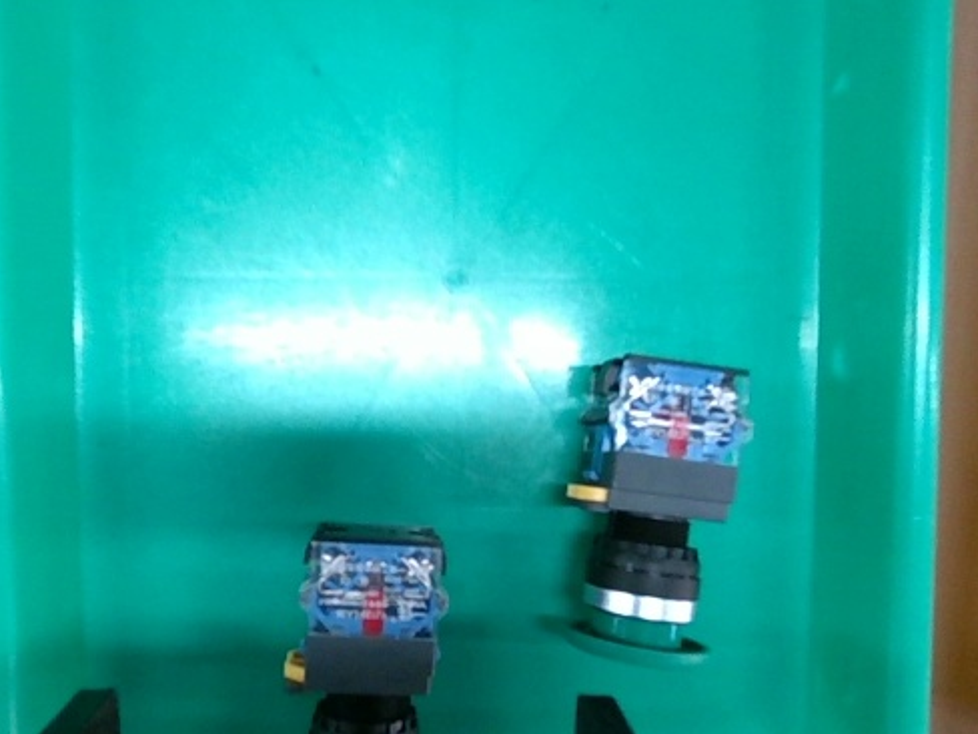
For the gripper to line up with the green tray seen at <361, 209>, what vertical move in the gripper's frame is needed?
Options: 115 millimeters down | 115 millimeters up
115 millimeters up
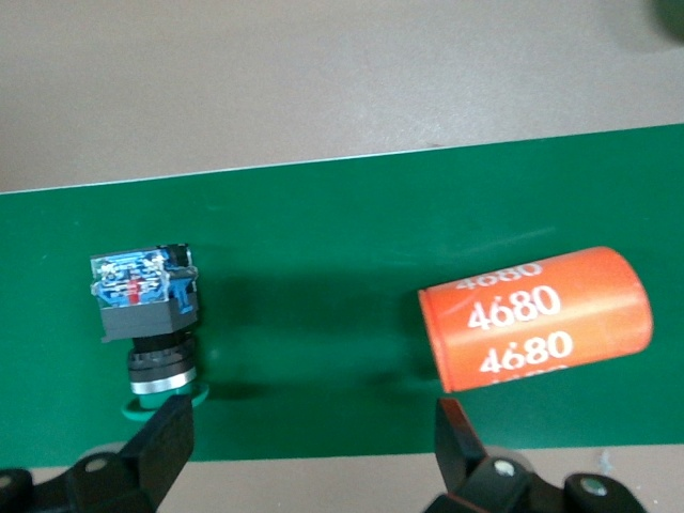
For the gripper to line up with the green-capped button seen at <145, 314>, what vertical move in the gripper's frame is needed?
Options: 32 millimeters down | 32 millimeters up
32 millimeters up
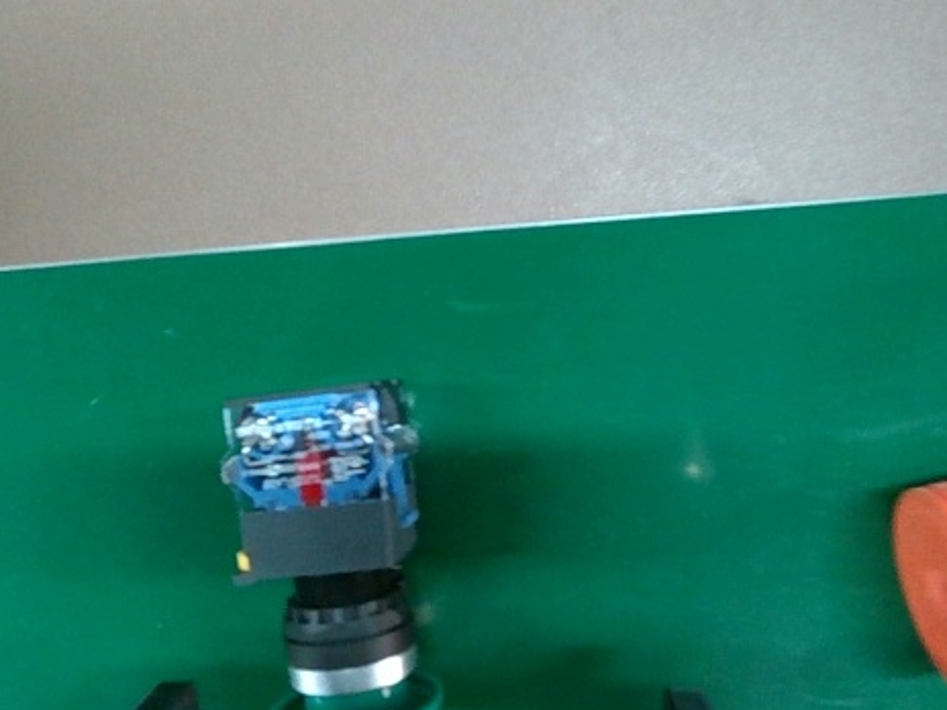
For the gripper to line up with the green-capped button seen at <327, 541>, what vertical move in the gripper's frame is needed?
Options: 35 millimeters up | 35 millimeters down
35 millimeters up
